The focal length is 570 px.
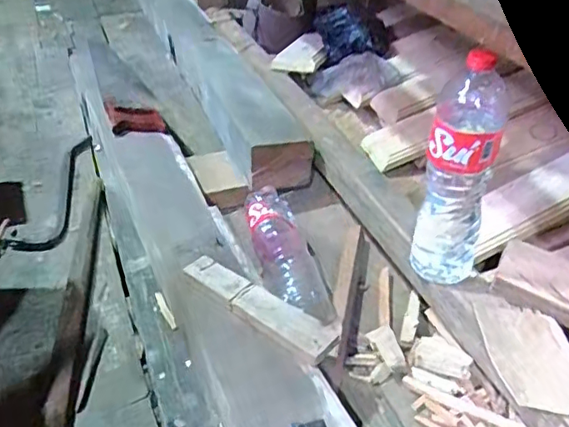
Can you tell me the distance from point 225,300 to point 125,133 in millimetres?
499

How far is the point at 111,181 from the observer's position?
1079mm

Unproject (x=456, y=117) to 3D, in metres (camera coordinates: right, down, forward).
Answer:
(0.209, -0.117, 0.698)

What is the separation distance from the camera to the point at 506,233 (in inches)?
34.48

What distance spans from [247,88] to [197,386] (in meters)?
0.648

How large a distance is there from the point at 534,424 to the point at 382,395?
0.189 meters

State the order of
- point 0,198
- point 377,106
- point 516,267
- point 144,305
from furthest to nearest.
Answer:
point 377,106
point 0,198
point 144,305
point 516,267

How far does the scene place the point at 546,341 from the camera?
2.235 feet

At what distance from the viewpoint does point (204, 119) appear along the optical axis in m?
1.153

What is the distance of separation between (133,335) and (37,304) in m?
0.164

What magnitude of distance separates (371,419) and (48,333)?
0.469 meters

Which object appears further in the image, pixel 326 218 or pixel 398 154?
pixel 398 154

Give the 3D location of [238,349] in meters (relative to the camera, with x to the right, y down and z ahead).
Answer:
(-0.056, 0.165, 0.701)

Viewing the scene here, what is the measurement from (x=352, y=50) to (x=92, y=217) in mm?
669

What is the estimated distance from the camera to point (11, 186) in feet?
3.542

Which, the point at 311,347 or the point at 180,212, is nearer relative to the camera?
the point at 311,347

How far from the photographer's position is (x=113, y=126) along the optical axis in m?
1.075

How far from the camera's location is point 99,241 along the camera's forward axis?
0.971 meters

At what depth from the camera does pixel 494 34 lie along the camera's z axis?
57.3 centimetres

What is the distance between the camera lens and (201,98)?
1.167m

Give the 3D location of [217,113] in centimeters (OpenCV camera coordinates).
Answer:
(-13.5, -20.1, 116.1)

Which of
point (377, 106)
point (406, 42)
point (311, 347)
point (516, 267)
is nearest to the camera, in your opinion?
point (311, 347)

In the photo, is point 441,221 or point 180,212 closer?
point 441,221
